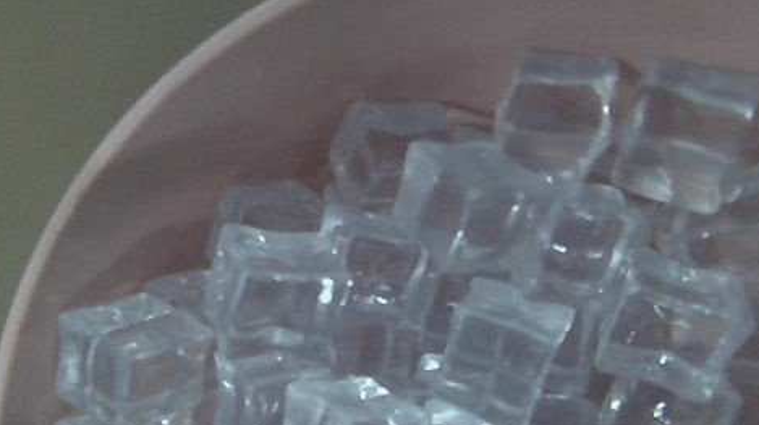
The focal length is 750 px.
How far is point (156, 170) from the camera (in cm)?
15.1
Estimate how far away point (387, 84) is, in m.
0.165
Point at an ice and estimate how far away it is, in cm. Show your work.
Position in the image: (685, 130)
Edge pixels: (662, 201), (705, 67)
Apparent size = √((705 − 662)² + (201 − 67)²) = 141 px
Actual size ≈ 2.7 cm
Depth = focal length × actual size ÷ apparent size = 750 × 2.7 ÷ 141 = 14.4 cm
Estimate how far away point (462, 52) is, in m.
0.157
